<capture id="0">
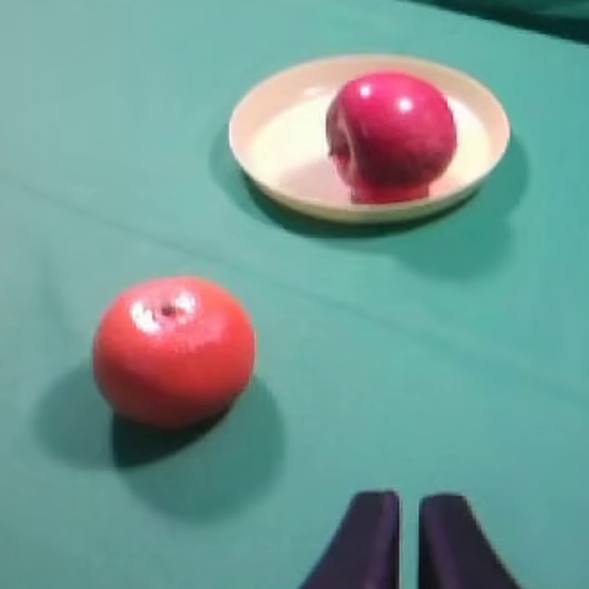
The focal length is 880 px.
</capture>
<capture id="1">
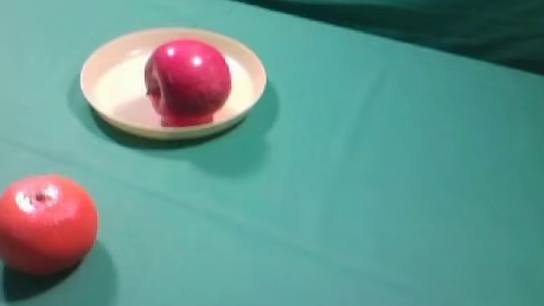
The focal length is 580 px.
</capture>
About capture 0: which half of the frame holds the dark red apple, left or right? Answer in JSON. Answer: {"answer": "right"}
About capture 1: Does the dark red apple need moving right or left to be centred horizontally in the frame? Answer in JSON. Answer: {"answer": "right"}
